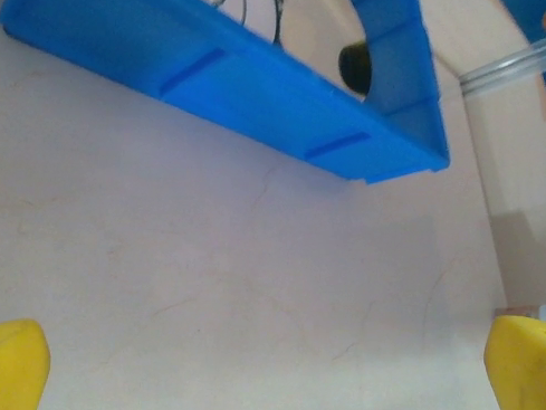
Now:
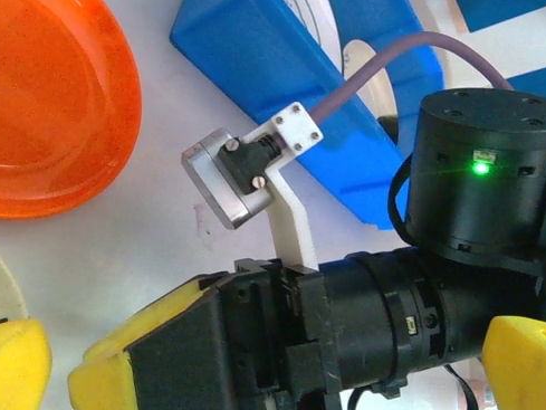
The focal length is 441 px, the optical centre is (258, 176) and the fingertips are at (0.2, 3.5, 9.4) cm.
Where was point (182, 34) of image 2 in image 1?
[13, 19]
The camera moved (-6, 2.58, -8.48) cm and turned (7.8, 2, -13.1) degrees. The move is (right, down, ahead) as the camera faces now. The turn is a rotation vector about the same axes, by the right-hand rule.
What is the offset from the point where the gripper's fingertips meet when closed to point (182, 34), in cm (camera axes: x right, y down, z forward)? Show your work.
Match in image 1: (13, 19)
Lens distortion: small
Corrected for the turn = (13, 19) rotated by (-7.8, -2, 13.1) degrees = (39, 30)
Parallax in x = 39 - 182 = -143 px
Pixels from centre = 39 - 258 = -219 px
Depth = (focal length * move right - pixels from centre * move ahead) / parallax = (441 * (-6) - (-219) * (-8.48)) / (-143) = (-2646 - 1857.12) / (-143) = -4503.12 / (-143) = 31.5 cm
Right of the camera ~ -5.5 cm
Down from the camera ~ -10.3 cm
Offset = (right, down, depth) - fingertips = (-5.5, -10.3, 31.5) - (0.2, 3.5, 9.4) = (-5.7, -13.8, 22.1) cm
Between the fingers? no
